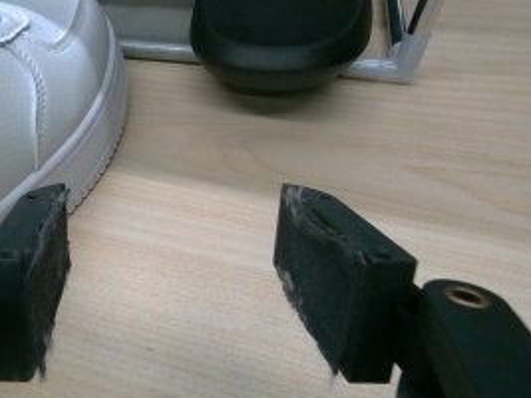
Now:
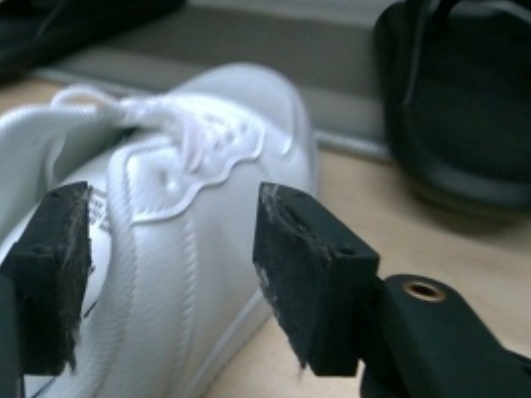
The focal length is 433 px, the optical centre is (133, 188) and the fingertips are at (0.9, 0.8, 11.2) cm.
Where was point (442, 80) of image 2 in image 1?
out of view
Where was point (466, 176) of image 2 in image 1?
[257, 50]
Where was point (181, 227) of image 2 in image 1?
out of view
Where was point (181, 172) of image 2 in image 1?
out of view
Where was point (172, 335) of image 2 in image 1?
out of view
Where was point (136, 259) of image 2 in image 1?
out of view
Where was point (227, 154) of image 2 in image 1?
out of view
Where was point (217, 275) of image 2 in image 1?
out of view
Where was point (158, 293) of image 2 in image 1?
out of view
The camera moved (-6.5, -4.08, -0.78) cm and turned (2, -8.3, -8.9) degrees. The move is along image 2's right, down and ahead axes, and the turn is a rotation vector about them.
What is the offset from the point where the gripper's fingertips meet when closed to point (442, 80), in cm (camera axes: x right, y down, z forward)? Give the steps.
Match in image 1: out of view, so can't triangulate
Estimated depth ≈ 27.1 cm
Right of the camera ≈ 19.6 cm
Down from the camera ≈ -6.8 cm
Offset = (right, down, depth) - fingertips = (19.6, -6.8, 27.1) - (0.9, 0.8, 11.2) = (18.7, -7.6, 15.9) cm
Would the fingertips close on that exact spot? no
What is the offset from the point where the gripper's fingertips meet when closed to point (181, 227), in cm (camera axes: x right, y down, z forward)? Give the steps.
Match in image 1: out of view, so can't triangulate
Estimated depth ≈ 11.5 cm
Right of the camera = (x - centre x) * depth / focal length = (181 - 133) * 11.5 / 433 = 1.3 cm
Down from the camera = (y - centre y) * depth / focal length = (227 - 188) * 11.5 / 433 = 1.0 cm
Offset = (right, down, depth) - fingertips = (1.3, 1.0, 11.5) - (0.9, 0.8, 11.2) = (0.4, 0.2, 0.3) cm
Would the fingertips close on that exact spot? yes
